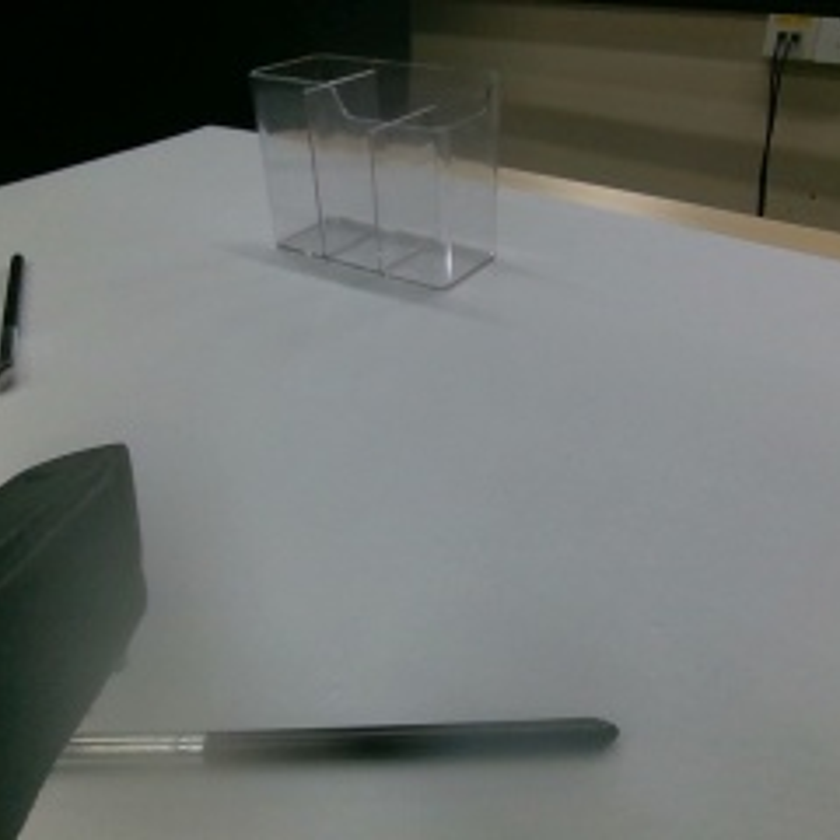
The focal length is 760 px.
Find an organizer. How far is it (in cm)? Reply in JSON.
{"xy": [379, 166], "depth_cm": 38.8}
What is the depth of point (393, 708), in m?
0.202
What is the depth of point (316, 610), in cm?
23.0
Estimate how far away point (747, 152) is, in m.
1.432
